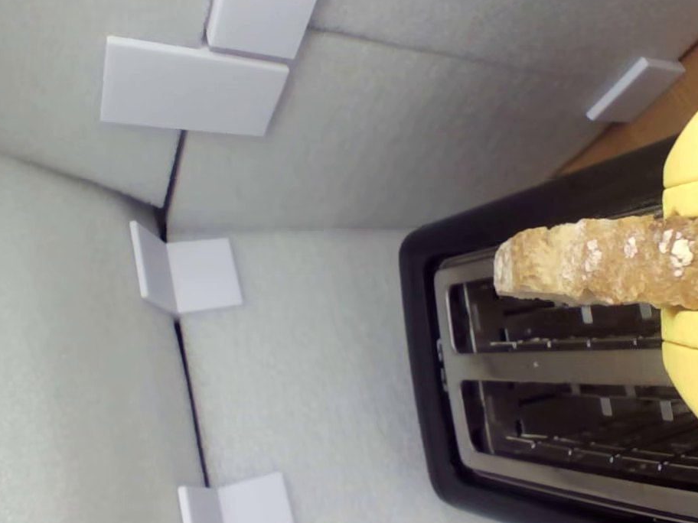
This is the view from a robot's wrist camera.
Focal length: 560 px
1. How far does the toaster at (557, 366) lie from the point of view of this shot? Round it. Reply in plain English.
Roughly 36 cm.
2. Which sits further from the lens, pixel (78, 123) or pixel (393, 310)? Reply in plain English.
pixel (393, 310)
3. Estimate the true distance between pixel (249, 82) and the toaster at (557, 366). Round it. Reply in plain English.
Approximately 30 cm.
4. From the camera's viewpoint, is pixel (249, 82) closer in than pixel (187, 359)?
Yes.
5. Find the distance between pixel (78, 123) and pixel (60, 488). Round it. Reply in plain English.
approx 26 cm
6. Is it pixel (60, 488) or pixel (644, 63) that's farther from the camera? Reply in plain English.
Pixel (644, 63) is farther.
